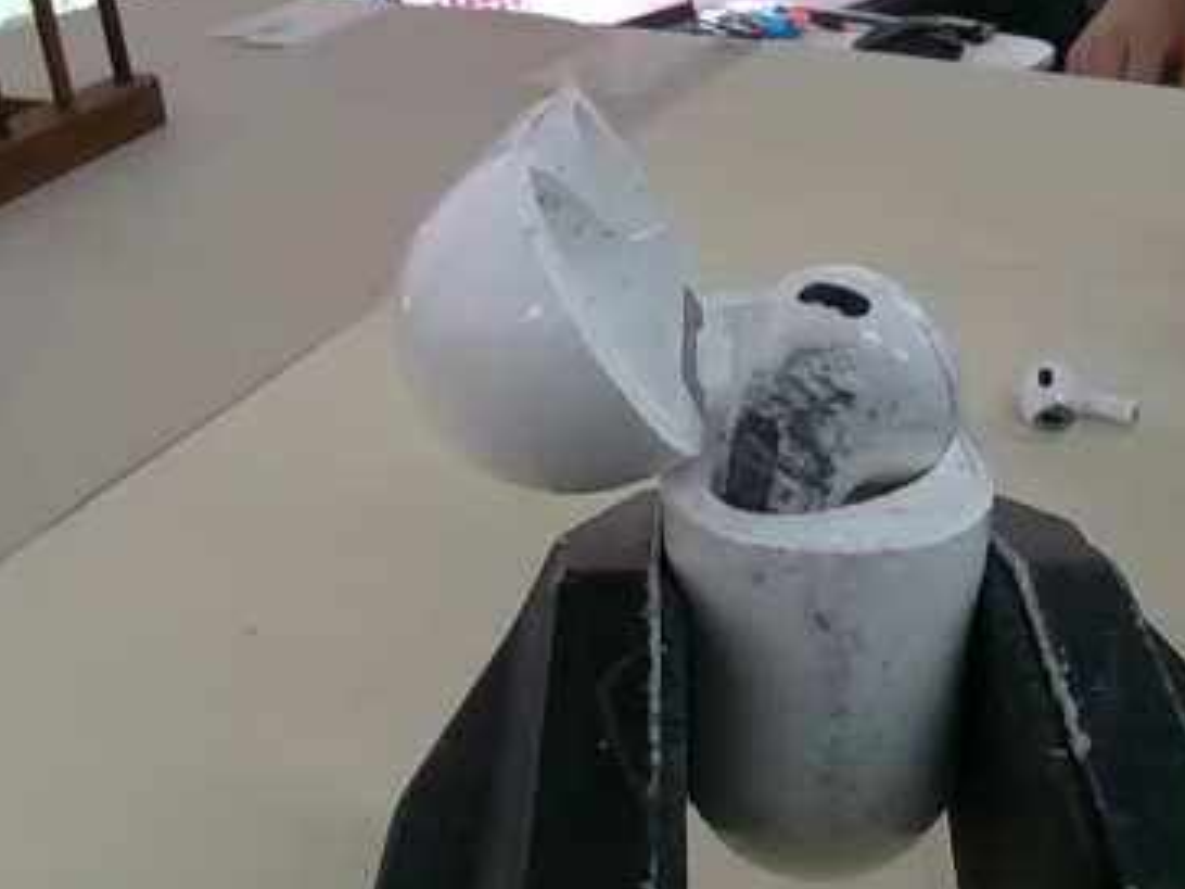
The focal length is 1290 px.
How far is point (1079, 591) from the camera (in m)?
0.075
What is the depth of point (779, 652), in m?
0.075
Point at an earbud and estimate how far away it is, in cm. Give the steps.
Location: (848, 385)
Edge pixels: (730, 390), (955, 390)
Span in pixels = 955 − 730 = 225 px
Actual span ≈ 1.4 cm
Distance from the camera = focal length × actual span / span in pixels = 1290 × 1.4 / 225 = 8.0 cm
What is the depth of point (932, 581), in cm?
7.3
